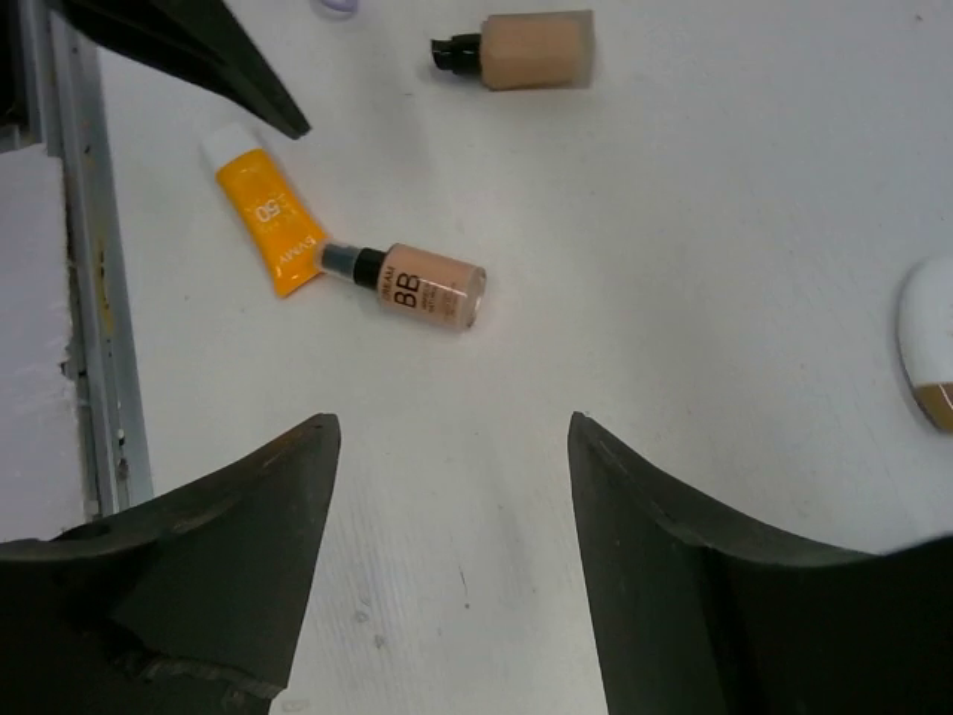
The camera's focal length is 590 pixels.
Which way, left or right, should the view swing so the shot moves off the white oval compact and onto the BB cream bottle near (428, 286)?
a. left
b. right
a

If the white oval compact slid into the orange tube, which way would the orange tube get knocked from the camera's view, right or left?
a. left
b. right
a

